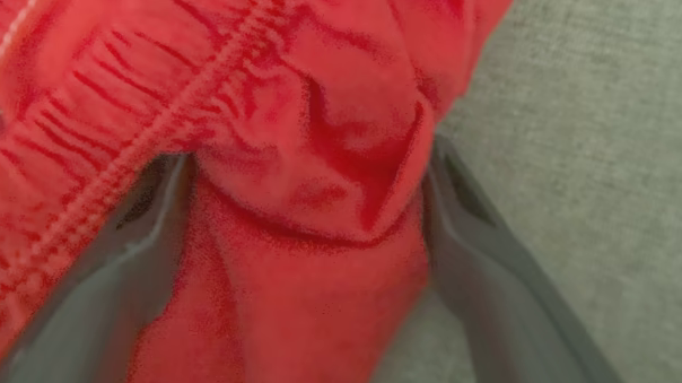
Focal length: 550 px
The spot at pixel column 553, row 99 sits 8.4 cm from the camera.
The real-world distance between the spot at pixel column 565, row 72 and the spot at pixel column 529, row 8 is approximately 1.2 cm.
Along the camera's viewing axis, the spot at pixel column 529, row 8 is 8.6 cm out.
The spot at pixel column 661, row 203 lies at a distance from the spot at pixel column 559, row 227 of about 1.5 cm.
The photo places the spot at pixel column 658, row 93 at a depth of 8.3 cm.
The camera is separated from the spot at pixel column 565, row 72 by 8.4 cm.
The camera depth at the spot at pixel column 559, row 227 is 8.2 cm.
